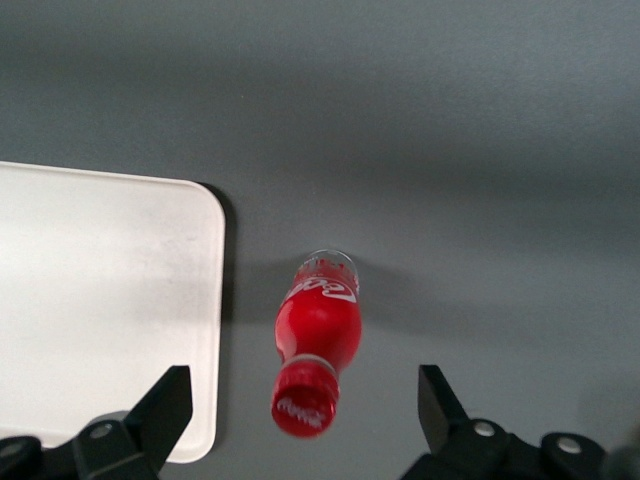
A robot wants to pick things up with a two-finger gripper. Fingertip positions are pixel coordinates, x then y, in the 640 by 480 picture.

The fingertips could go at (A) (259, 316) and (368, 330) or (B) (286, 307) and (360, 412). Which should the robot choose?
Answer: B

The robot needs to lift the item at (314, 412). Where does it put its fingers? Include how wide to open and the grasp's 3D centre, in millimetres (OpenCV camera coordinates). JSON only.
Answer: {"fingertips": [[255, 362], [361, 375]], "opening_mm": 49, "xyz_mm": [-8, 60, 178]}

